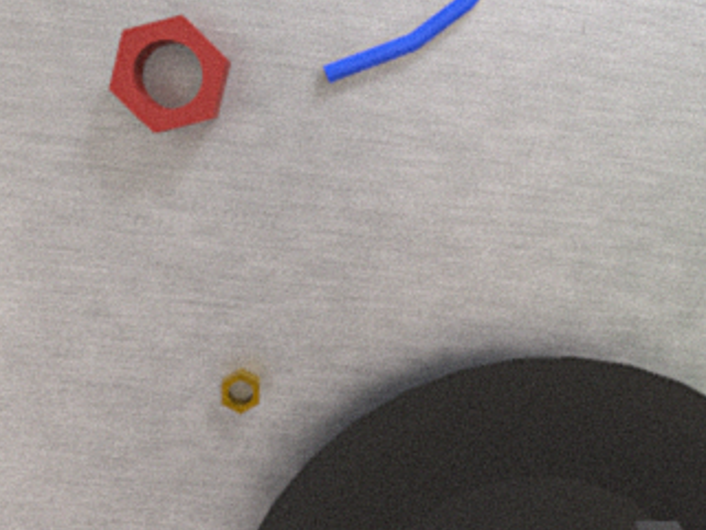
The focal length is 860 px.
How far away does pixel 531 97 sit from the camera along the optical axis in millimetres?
289

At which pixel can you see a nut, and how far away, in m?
(135,64), 0.267 m

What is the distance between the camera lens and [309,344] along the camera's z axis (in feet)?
0.983

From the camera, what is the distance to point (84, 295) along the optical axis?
293mm

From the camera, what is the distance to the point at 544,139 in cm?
29.2

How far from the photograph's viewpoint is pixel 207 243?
0.292m

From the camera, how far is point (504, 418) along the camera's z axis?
0.967 ft
